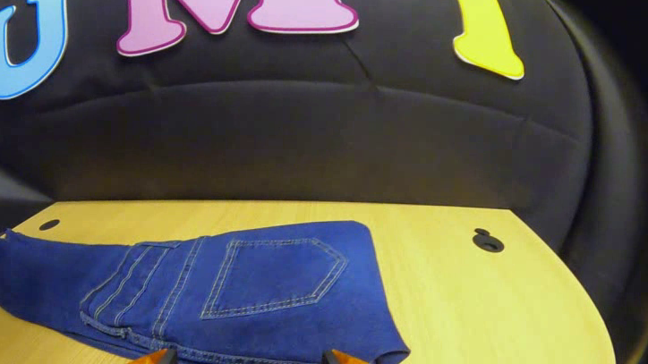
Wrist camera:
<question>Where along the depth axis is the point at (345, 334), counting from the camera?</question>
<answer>Its depth is about 18.4 centimeters.</answer>
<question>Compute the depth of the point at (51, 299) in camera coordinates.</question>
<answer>18.5 centimeters or so.</answer>
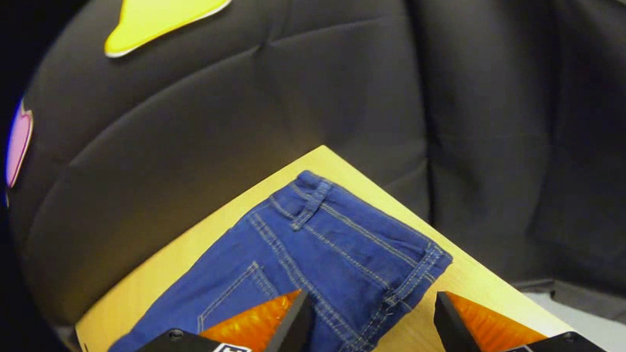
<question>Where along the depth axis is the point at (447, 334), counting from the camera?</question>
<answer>Its depth is about 8.8 centimeters.</answer>
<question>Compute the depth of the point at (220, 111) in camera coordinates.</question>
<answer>31.9 centimeters or so.</answer>
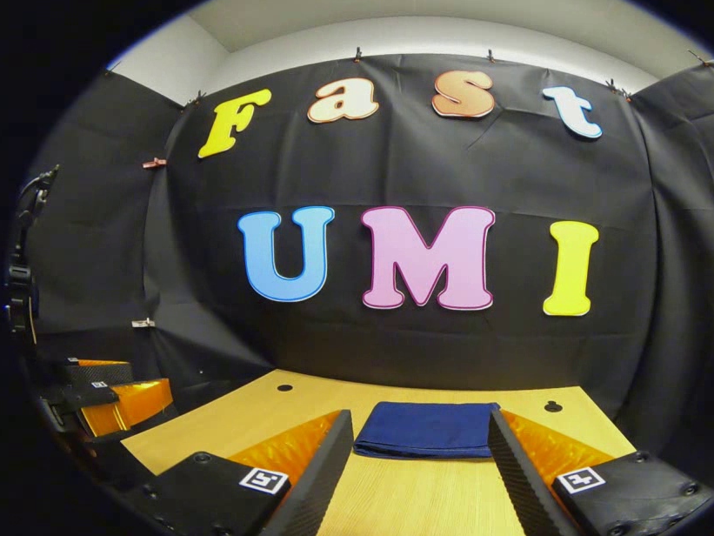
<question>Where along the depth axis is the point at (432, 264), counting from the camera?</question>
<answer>Its depth is about 71.5 centimeters.</answer>
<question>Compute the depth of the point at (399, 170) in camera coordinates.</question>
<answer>73.3 centimeters or so.</answer>
